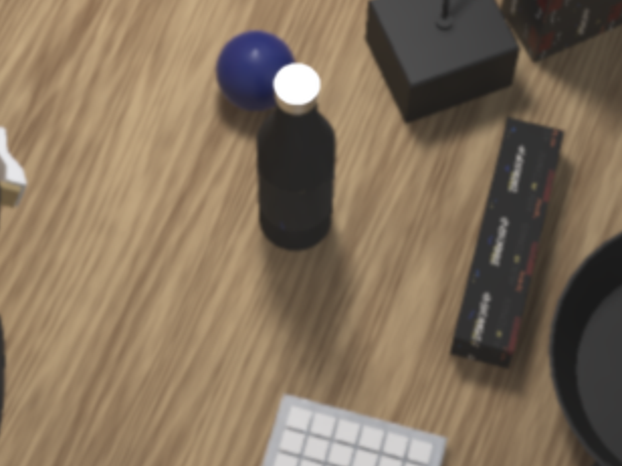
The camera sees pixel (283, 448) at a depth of 1.47 m.
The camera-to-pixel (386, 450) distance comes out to 1.47 m.
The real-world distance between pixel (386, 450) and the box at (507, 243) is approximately 0.19 m.
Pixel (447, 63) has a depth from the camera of 1.54 m.
